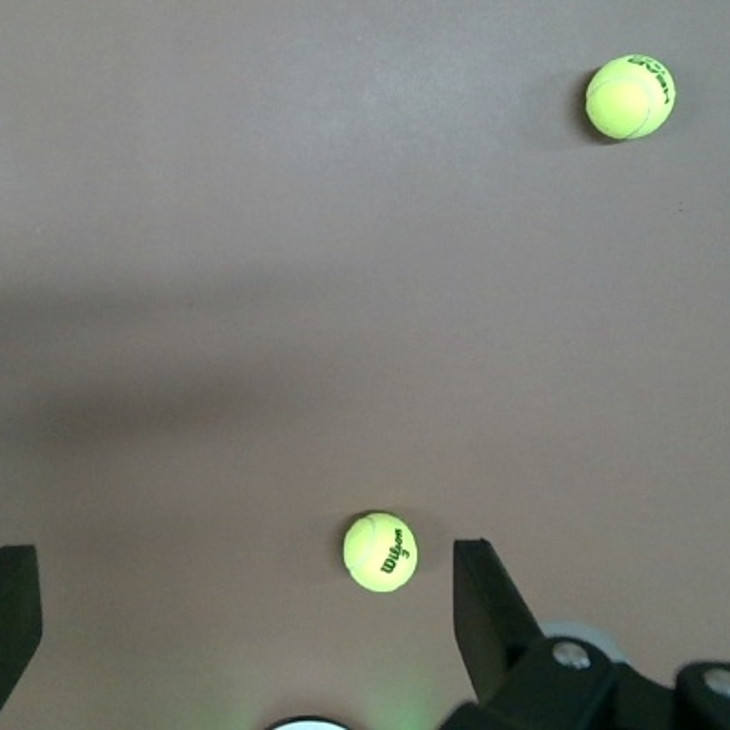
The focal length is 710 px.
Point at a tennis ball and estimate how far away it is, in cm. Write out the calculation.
Pixel: (630, 93)
Endpoints: (601, 68), (659, 126)
Size in pixels = √((659 − 601)² + (126 − 68)²) = 82 px
Real size ≈ 6.5 cm
Depth = focal length × real size ÷ size in pixels = 710 × 6.5 ÷ 82 = 56.3 cm
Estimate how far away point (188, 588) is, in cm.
70.1
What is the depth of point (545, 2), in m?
0.592
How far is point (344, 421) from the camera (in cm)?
66.5
